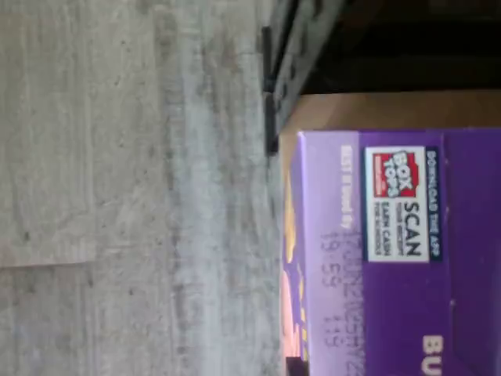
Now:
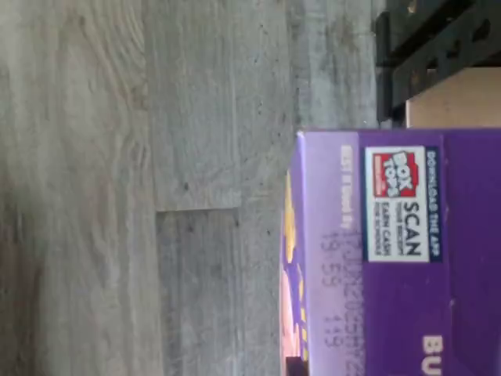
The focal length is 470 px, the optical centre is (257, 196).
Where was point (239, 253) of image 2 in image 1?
[92, 319]
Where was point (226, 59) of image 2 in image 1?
[80, 81]
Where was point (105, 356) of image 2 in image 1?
out of view
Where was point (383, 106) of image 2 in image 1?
[268, 138]
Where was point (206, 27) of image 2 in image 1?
[55, 44]
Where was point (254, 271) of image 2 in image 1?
[111, 342]
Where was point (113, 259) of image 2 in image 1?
out of view
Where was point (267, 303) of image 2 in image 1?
out of view
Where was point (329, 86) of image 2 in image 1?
[206, 114]
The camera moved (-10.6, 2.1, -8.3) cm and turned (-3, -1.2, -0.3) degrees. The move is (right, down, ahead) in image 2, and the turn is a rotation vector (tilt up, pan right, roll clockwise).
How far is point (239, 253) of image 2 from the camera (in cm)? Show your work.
In image 1: (92, 319)
Lens distortion: small
Corrected for the turn = (92, 319) rotated by (3, 1.2, 0.3) degrees = (104, 291)
Disparity in x = 104 - 239 = -135 px
Pixels from centre = 104 - 257 = -153 px
Depth = (focal length * move right - pixels from centre * move ahead) / disparity = (470 * (-10.6) - (-153) * (-8.3)) / (-135) = (-4982 - 1269.9) / (-135) = -6251.9 / (-135) = 46.3 cm
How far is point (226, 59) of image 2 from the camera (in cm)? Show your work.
In image 1: (80, 81)
Lens distortion: small
Corrected for the turn = (80, 81) rotated by (3, 1.2, 0.3) degrees = (89, 55)
Disparity in x = 89 - 226 = -137 px
Pixels from centre = 89 - 257 = -168 px
Depth = (focal length * move right - pixels from centre * move ahead) / disparity = (470 * (-10.6) - (-168) * (-8.3)) / (-137) = (-4982 - 1394.4) / (-137) = -6376.4 / (-137) = 46.5 cm
